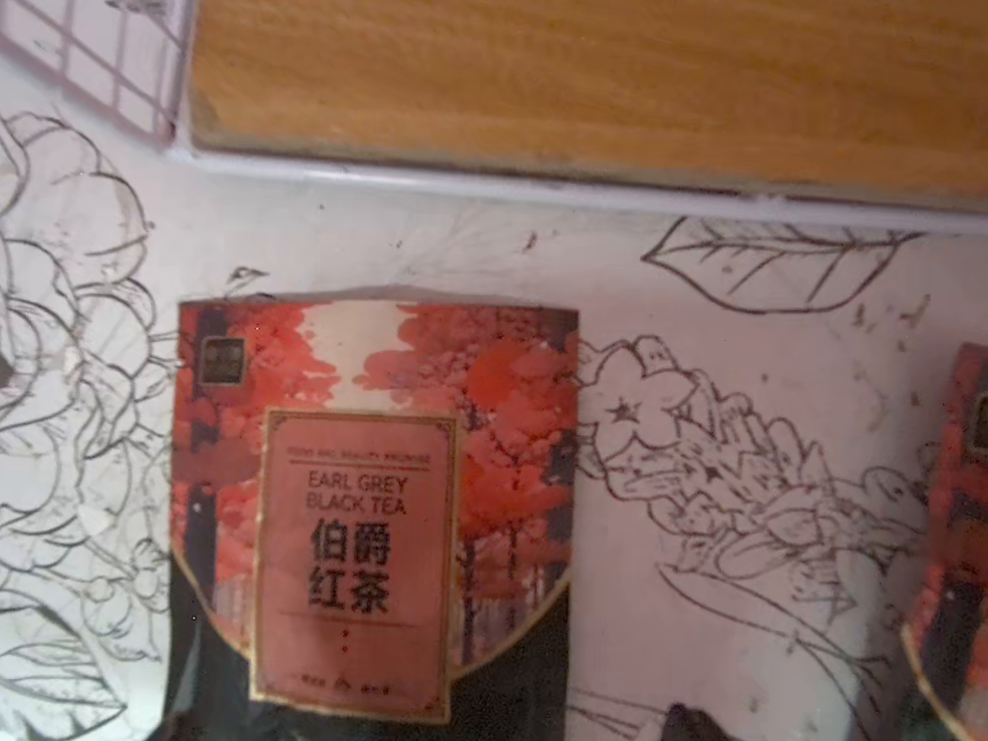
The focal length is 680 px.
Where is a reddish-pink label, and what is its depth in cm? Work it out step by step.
Pixel: (358, 475)
Edges: (256, 563), (450, 569)
Apparent size = sqrt((450 - 256)**2 + (569 - 563)**2) = 194 px
Physical size ~ 3.5 cm
Distance from the camera = focal length * physical size / apparent size = 680 * 3.5 / 194 = 12.3 cm
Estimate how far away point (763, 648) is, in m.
0.116
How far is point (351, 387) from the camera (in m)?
0.122
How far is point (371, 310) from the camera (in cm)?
12.3
